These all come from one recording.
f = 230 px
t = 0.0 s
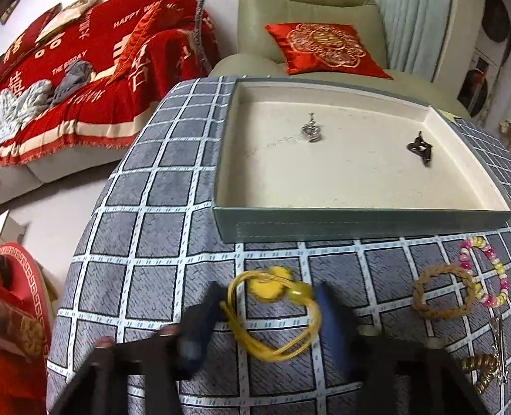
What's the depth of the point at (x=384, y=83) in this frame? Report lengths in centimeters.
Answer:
62.7 centimeters.
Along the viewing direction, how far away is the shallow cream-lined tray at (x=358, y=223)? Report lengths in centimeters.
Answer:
Approximately 12.6 centimeters.
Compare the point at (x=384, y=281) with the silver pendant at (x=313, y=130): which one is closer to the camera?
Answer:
The nearer one is the point at (x=384, y=281).
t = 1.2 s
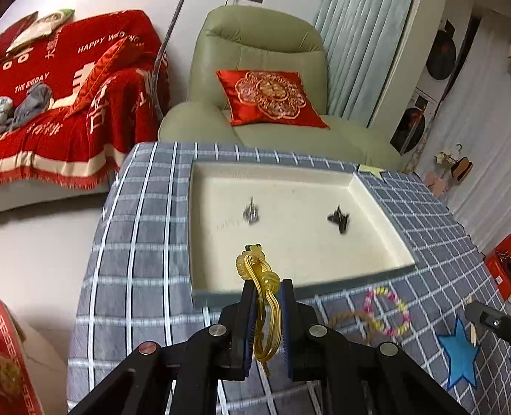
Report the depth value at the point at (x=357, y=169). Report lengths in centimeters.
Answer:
Depth: 49.5 centimeters.
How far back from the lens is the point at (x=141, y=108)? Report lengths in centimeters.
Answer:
Depth: 65.9 centimeters.
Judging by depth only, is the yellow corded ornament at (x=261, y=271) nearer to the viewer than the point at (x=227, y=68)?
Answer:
Yes.
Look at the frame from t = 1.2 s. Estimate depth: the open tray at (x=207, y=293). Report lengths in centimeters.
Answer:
Somewhere near 17.6 centimeters.
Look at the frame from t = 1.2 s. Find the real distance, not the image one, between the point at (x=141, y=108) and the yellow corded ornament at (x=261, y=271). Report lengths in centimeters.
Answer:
Around 76.3 centimeters.
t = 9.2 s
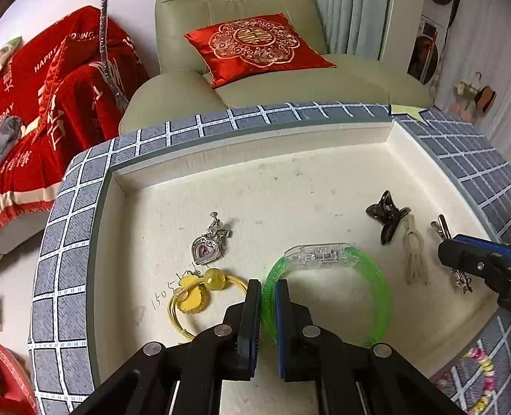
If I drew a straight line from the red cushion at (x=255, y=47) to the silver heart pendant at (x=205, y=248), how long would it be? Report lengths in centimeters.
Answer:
~72.0 centimeters
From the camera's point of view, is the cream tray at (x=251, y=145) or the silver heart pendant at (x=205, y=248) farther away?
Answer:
The cream tray is deeper.
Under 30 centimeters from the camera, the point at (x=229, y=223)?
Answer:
Yes.
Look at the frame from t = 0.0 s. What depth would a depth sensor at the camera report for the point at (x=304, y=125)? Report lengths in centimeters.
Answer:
23.1 centimeters or so.
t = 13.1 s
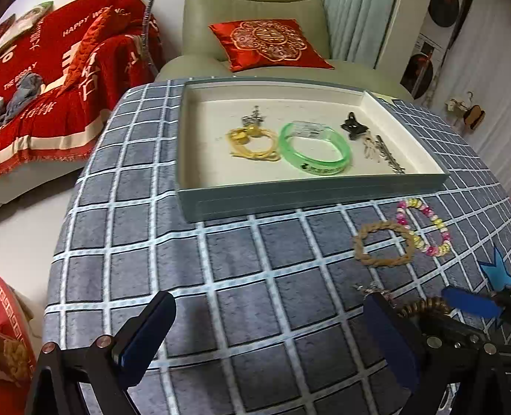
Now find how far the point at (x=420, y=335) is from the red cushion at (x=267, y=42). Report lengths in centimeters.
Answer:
It comes to 96.0 centimeters.
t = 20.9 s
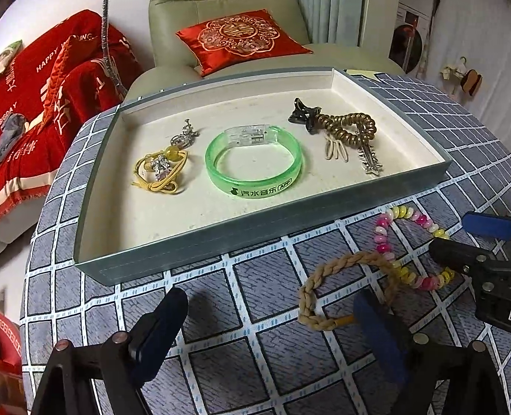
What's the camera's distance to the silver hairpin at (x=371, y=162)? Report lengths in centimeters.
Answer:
About 17.4 centimeters from the camera.
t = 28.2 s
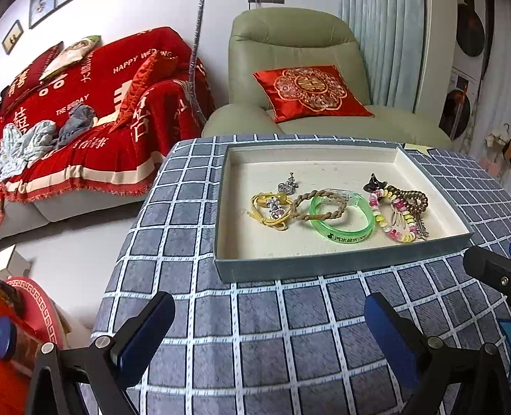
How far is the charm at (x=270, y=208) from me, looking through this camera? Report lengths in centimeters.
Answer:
Looks like 25.0 centimeters.
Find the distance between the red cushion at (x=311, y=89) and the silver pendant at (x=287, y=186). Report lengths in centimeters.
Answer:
About 73.9 centimeters apart.
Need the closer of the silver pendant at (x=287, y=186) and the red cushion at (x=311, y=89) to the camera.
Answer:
The silver pendant, by the look of it.
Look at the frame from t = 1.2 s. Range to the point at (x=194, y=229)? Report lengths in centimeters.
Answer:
Its depth is about 26.2 centimeters.
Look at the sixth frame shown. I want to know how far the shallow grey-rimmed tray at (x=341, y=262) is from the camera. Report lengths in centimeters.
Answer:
Depth: 18.1 centimeters.
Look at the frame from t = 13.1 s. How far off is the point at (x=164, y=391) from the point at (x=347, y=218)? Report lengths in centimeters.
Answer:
About 18.8 centimeters apart.
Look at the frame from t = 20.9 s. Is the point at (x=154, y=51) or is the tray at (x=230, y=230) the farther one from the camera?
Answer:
The point at (x=154, y=51) is more distant.
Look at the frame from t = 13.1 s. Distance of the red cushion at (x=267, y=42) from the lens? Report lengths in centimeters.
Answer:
72.0 centimeters.
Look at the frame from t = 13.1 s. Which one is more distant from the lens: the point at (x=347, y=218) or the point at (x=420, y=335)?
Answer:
It's the point at (x=347, y=218).
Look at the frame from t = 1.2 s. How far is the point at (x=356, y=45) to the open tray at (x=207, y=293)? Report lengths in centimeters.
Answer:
Close to 143.1 centimeters.
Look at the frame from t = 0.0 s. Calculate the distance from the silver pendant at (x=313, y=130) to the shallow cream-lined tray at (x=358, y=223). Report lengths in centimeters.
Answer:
I get 12.4 centimeters.
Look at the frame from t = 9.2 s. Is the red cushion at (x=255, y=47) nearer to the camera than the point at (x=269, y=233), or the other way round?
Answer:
The point at (x=269, y=233) is closer to the camera.
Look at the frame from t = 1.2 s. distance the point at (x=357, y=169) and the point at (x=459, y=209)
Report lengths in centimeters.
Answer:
They're about 213.0 centimeters apart.
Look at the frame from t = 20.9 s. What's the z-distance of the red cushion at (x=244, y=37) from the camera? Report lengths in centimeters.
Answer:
66.9 centimeters or so.
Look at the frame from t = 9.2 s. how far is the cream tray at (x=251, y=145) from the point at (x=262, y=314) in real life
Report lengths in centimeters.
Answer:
~13.8 centimeters
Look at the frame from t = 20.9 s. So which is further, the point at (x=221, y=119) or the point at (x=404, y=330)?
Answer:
Probably the point at (x=221, y=119).
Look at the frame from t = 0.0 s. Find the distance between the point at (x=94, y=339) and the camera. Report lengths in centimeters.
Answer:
Looks like 9.9 centimeters.
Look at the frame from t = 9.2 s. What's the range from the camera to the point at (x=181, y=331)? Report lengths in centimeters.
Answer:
11.1 centimeters from the camera.
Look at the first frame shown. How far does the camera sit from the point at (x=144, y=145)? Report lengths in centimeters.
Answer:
About 21.3 centimeters.
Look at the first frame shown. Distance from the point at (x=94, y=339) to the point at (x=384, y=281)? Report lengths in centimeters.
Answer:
19.1 centimeters
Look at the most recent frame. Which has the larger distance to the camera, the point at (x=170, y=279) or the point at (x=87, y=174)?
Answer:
My answer is the point at (x=87, y=174).
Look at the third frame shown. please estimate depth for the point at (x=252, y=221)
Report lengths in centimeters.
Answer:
It's 16.3 centimeters away.
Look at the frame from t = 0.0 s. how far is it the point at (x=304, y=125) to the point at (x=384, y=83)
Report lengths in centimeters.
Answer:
I get 66.5 centimeters.
